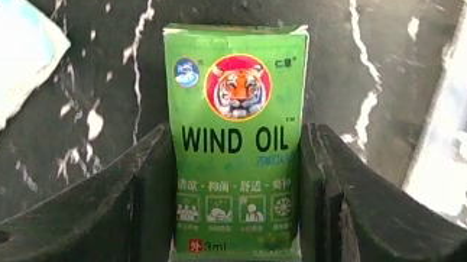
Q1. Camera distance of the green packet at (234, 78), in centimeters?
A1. 12.6 centimeters

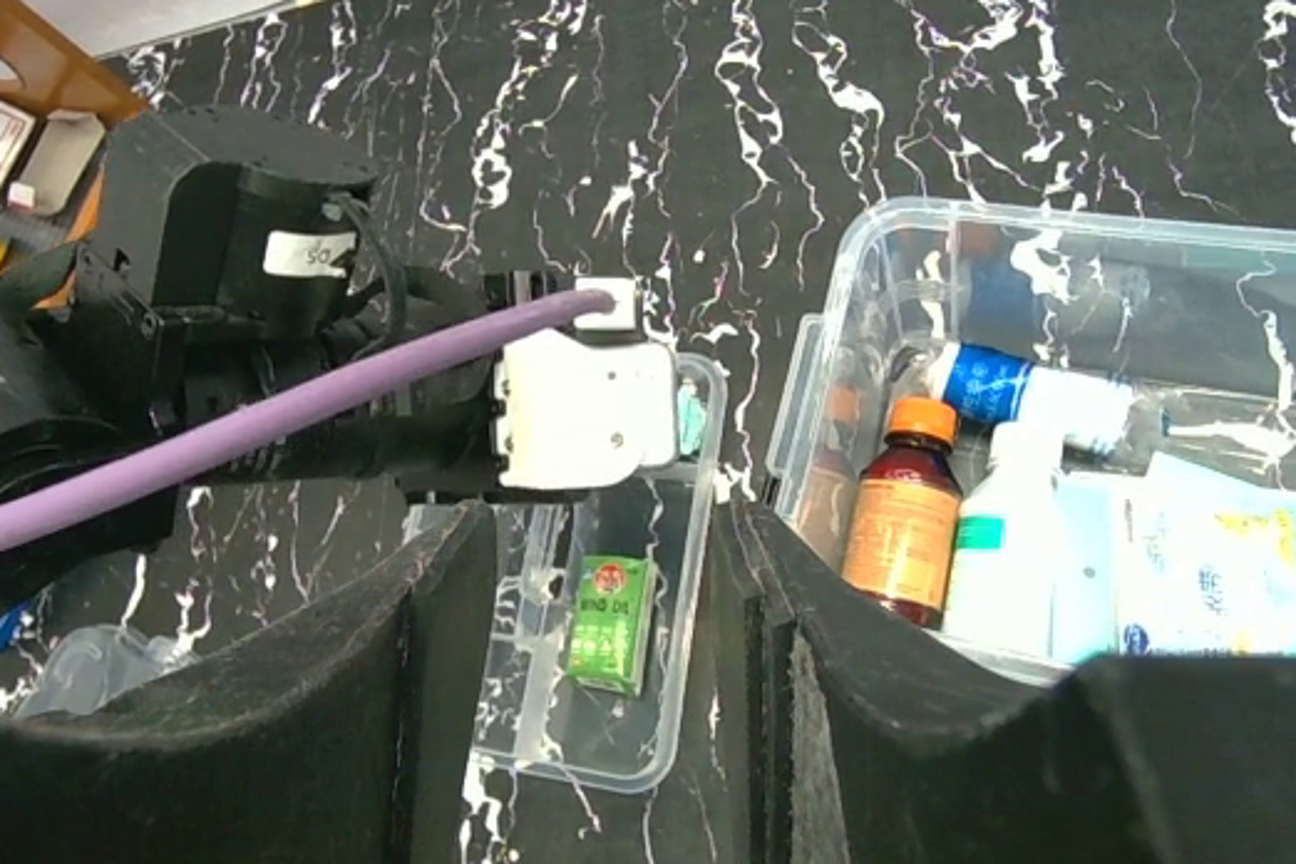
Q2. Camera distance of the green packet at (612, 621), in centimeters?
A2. 44.7 centimeters

